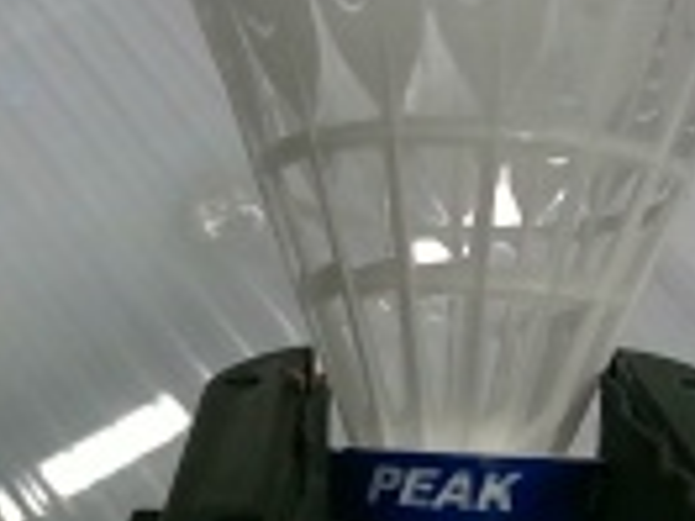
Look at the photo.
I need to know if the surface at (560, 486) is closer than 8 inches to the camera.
Yes
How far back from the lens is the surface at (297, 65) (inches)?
3.5 inches
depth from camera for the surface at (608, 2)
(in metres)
0.084 metres
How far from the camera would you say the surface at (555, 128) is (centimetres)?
8.6 centimetres
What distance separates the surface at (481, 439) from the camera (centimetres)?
9.1 centimetres
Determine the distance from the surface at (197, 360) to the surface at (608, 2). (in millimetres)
168 millimetres
